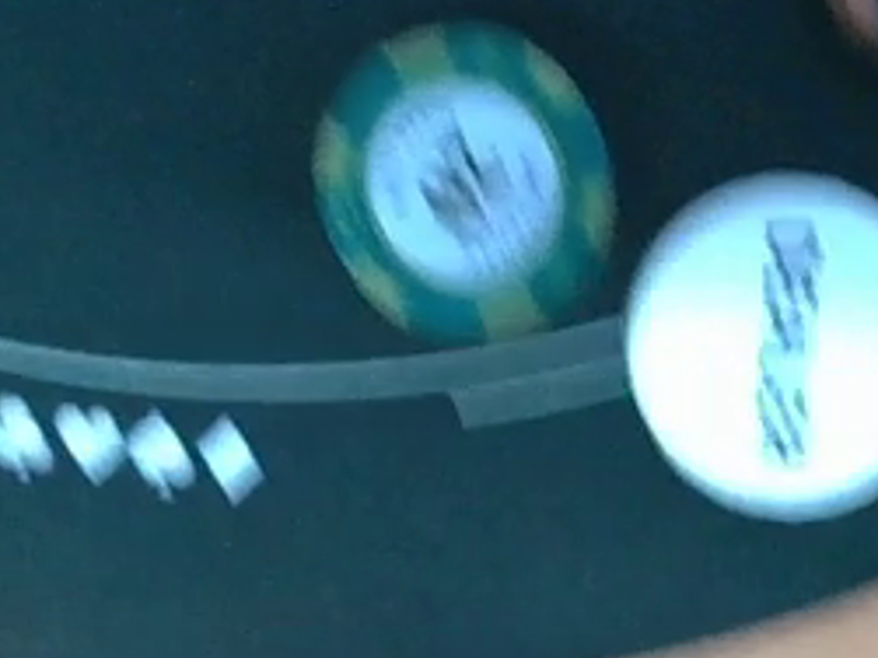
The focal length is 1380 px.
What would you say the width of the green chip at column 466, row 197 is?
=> 4.0 centimetres
